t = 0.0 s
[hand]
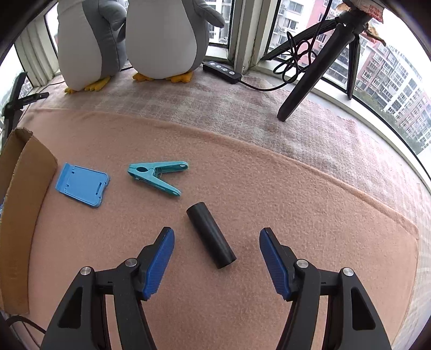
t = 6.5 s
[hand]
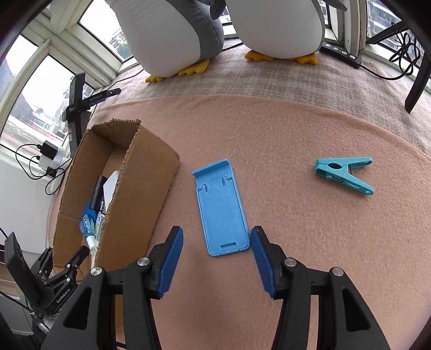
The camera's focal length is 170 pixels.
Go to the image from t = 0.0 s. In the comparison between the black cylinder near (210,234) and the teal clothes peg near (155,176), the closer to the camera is the black cylinder.
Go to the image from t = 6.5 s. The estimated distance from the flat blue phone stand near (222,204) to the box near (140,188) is 69 millimeters.
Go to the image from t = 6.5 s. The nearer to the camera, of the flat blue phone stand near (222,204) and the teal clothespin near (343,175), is the teal clothespin.
